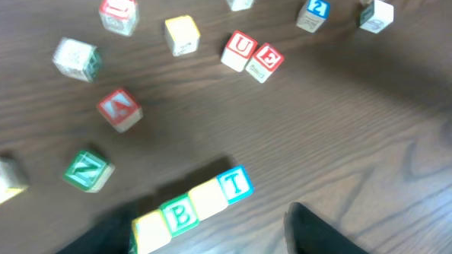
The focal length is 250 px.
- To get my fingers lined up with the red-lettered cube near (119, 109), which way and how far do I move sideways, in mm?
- 89 millimeters left, roughly.
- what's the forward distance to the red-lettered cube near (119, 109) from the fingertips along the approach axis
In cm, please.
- 15.7 centimeters or so.
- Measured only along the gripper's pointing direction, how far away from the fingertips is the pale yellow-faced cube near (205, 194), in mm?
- 115 millimeters from the fingertips.
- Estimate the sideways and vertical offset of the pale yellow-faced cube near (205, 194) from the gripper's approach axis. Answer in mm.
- Shift 4 millimeters left and 88 millimeters down.
